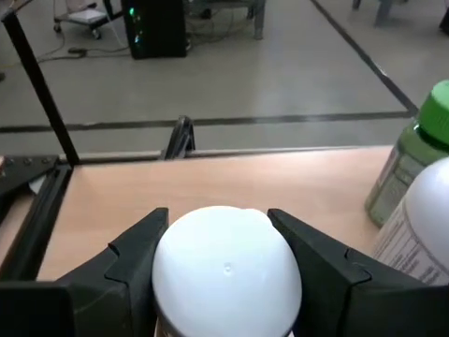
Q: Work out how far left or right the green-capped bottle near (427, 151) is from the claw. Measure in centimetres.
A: right by 12.6 cm
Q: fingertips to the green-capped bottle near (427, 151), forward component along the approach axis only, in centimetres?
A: 7.4 cm
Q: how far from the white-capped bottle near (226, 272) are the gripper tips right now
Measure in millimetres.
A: 37 mm
